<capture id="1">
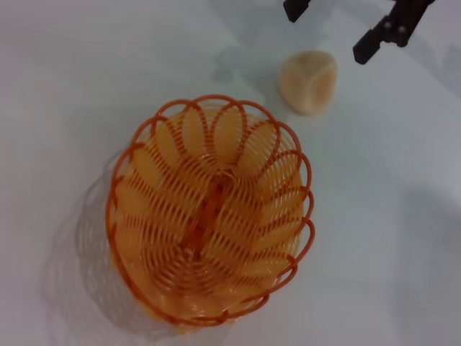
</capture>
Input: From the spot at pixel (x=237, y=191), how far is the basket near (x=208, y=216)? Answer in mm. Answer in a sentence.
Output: The distance of the spot at pixel (x=237, y=191) from the basket near (x=208, y=216) is about 33 mm.
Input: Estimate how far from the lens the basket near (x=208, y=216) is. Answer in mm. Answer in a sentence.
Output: The basket near (x=208, y=216) has a depth from the camera of 314 mm.
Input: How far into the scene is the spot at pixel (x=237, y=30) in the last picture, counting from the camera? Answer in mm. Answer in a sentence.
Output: Along the camera's viewing axis, the spot at pixel (x=237, y=30) in the last picture is 469 mm out.
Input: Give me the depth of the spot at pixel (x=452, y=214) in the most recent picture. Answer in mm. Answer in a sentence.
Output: From where the picture was taken, the spot at pixel (x=452, y=214) in the most recent picture is about 430 mm away.
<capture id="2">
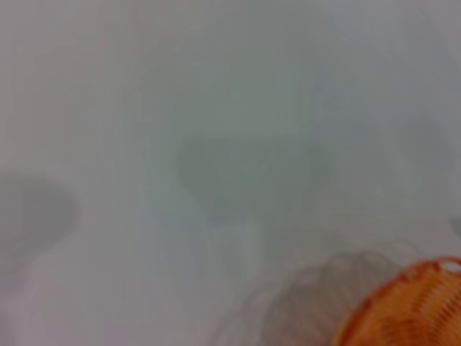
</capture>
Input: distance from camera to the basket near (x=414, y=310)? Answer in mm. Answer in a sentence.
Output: From the viewpoint of this photo, the basket near (x=414, y=310) is 256 mm away.
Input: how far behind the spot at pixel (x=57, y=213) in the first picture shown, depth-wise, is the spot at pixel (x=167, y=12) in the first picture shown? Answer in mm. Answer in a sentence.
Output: Seen from the camera, the spot at pixel (x=167, y=12) in the first picture shown lies further off than the spot at pixel (x=57, y=213) in the first picture shown by about 151 mm.
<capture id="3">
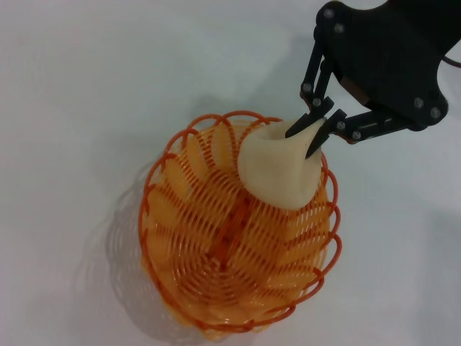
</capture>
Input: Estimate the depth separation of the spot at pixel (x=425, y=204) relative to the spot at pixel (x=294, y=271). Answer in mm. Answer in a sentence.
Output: The spot at pixel (x=425, y=204) is more remote from the camera than the spot at pixel (x=294, y=271) by 135 mm.
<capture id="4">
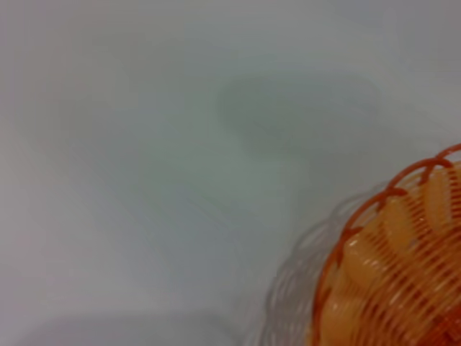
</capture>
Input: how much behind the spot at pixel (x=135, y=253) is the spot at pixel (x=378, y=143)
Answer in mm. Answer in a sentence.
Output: The depth offset of the spot at pixel (x=378, y=143) relative to the spot at pixel (x=135, y=253) is 40 mm.
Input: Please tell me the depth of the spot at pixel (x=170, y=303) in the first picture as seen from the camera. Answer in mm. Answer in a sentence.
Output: The spot at pixel (x=170, y=303) in the first picture appears at a camera distance of 266 mm.
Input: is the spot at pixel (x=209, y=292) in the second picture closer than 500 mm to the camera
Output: yes
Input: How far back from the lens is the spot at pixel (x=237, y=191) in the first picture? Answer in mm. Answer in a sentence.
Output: Measured from the camera, the spot at pixel (x=237, y=191) in the first picture is 333 mm away.
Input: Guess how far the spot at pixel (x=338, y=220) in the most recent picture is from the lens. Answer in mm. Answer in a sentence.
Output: The estimated depth of the spot at pixel (x=338, y=220) in the most recent picture from the camera is 247 mm.
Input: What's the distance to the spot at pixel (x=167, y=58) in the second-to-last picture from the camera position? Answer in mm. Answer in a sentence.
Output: The estimated depth of the spot at pixel (x=167, y=58) in the second-to-last picture from the camera is 429 mm.
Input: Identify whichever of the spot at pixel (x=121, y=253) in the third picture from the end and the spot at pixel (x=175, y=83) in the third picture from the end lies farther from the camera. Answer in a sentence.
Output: Between the spot at pixel (x=121, y=253) in the third picture from the end and the spot at pixel (x=175, y=83) in the third picture from the end, the object deeper in the scene is the spot at pixel (x=175, y=83) in the third picture from the end.
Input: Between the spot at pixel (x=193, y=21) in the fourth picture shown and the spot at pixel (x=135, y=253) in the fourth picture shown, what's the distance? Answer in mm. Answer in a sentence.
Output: From the spot at pixel (x=193, y=21) in the fourth picture shown to the spot at pixel (x=135, y=253) in the fourth picture shown it is 174 mm.
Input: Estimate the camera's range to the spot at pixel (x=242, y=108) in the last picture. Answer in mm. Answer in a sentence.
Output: The distance between the lens and the spot at pixel (x=242, y=108) in the last picture is 282 mm.
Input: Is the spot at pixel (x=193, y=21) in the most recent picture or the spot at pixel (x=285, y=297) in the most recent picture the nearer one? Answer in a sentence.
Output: Looking at the spot at pixel (x=193, y=21) in the most recent picture and the spot at pixel (x=285, y=297) in the most recent picture, what sits nearer the lens is the spot at pixel (x=285, y=297) in the most recent picture.
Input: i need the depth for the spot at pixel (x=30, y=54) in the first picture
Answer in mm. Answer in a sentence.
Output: The depth at the spot at pixel (x=30, y=54) in the first picture is 359 mm.
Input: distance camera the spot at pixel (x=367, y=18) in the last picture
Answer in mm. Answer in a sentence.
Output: In camera coordinates, the spot at pixel (x=367, y=18) in the last picture has a depth of 324 mm.
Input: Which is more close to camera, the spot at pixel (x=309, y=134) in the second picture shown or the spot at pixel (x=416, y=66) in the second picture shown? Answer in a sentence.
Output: From the camera's viewpoint, the closer of the spot at pixel (x=309, y=134) in the second picture shown and the spot at pixel (x=416, y=66) in the second picture shown is the spot at pixel (x=309, y=134) in the second picture shown.
